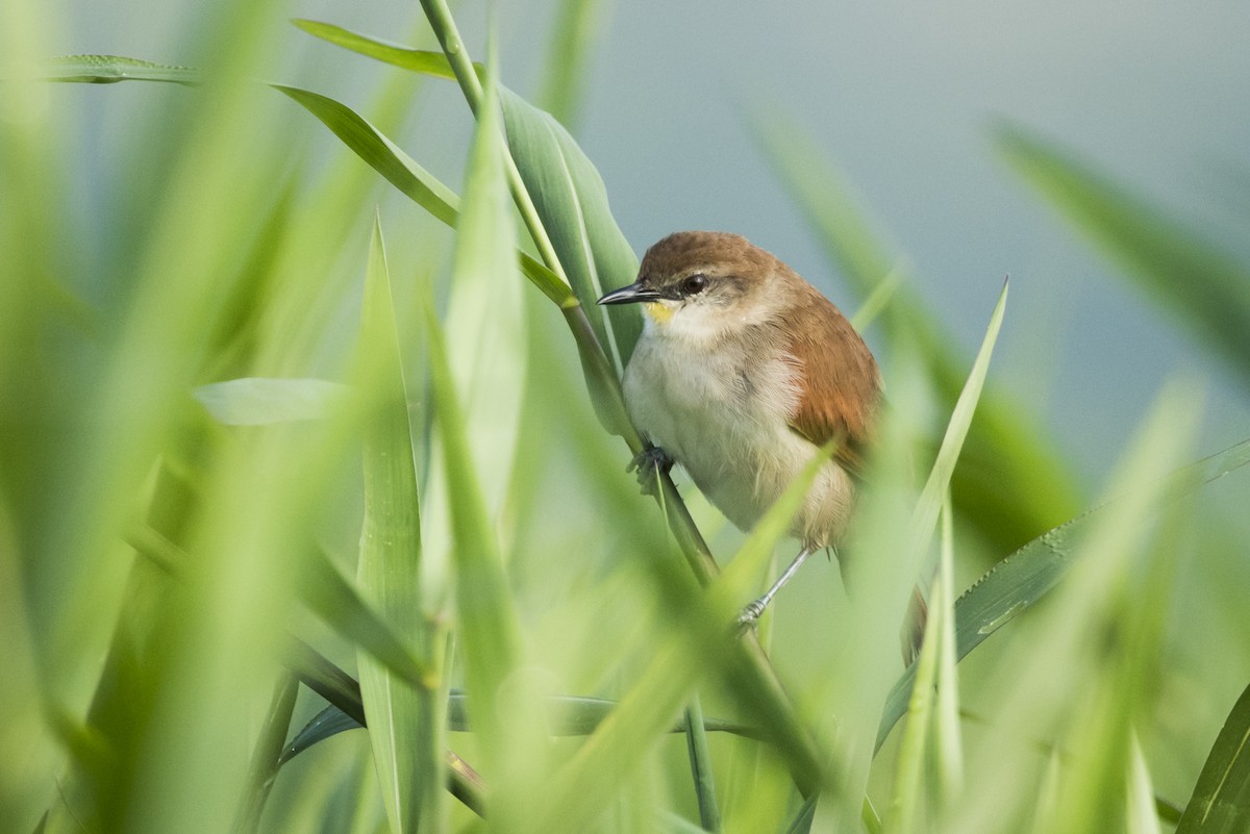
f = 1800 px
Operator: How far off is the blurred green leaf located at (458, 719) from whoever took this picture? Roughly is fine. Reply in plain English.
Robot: Somewhere near 39 cm.
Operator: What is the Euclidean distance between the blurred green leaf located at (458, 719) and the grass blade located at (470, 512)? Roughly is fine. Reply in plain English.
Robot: I'd say 9 cm.
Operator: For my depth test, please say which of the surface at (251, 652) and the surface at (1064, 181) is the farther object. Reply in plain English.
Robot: The surface at (1064, 181).
